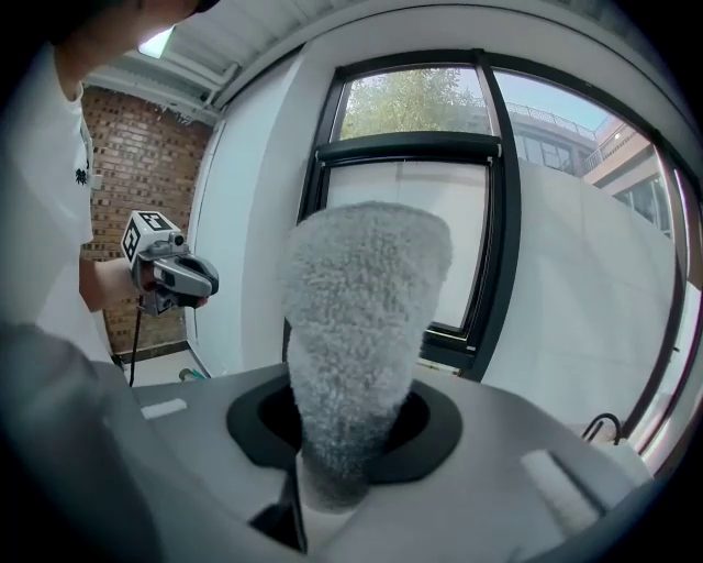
What's the distance to the spot at (258, 374) from the camera position (inches)? No need to be exact.
Answer: 3
Which lies at a shorter distance from the camera: the spot at (280, 322) or the spot at (408, 188)?
Answer: spot at (408, 188)
Depth of the spot at (236, 167) from the viewer (inches)? No need to be exact.
Answer: 25
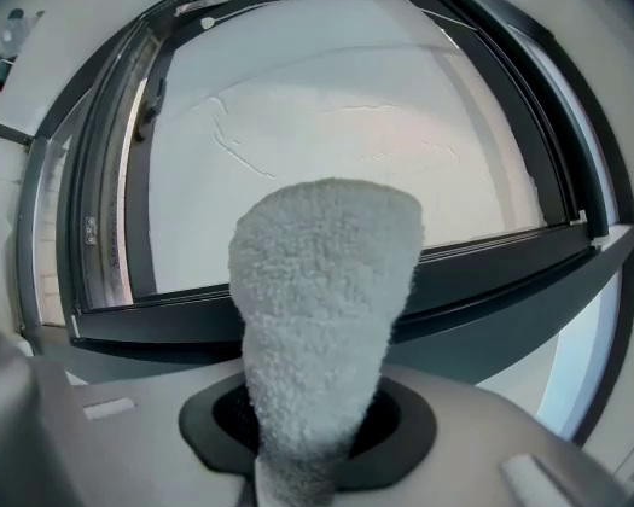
What's the distance to the spot at (314, 371) from the camera position (inches)? No need to be exact.
Answer: 2
Depth of the spot at (262, 413) from the viewer (inches)? No need to be exact.
Answer: 2
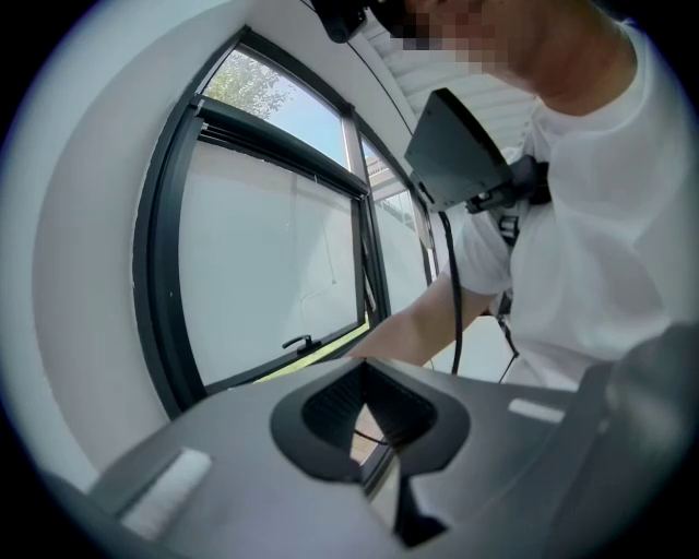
What's the distance to the spot at (239, 332) from the camera position (inches)? No need to be exact.
Answer: 17
Depth of the spot at (344, 296) from the viewer (inches)? No need to be exact.
Answer: 30
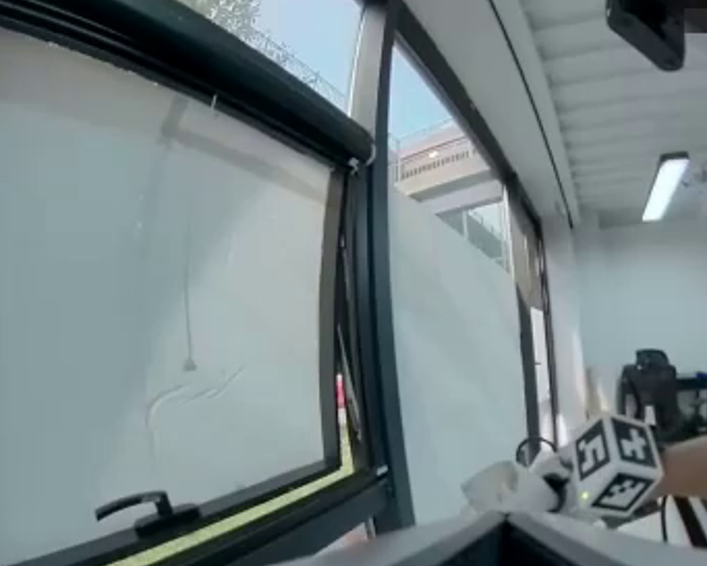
What's the distance to the spot at (318, 139) from the camera position (inches)? No need to be exact.
Answer: 27
Depth of the spot at (204, 498) from the viewer (inches)? No need to be exact.
Answer: 18
